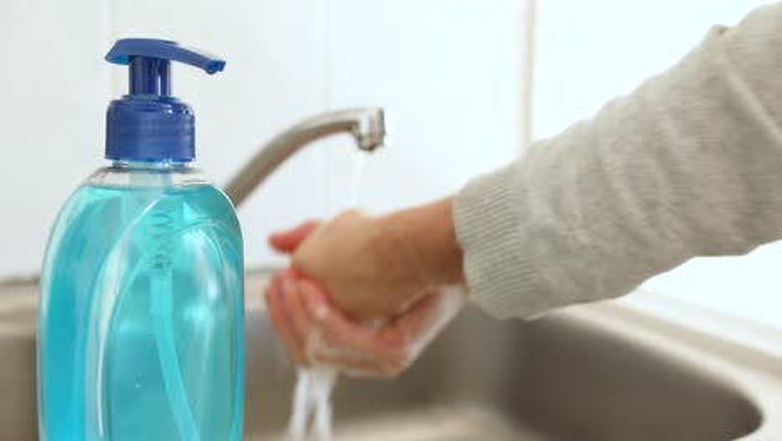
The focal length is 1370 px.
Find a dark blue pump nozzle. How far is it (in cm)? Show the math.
Position in the image: (152, 102)
Opposite edges: (144, 161), (162, 40)
Size in pixels = √((162 − 144)² + (161 − 40)²) = 122 px
Physical size ≈ 4.6 cm
Distance = focal length × physical size / size in pixels = 1370 × 4.6 / 122 = 51.7 cm
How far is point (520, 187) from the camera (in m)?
0.66
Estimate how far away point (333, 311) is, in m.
0.71
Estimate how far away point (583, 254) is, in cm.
62.9
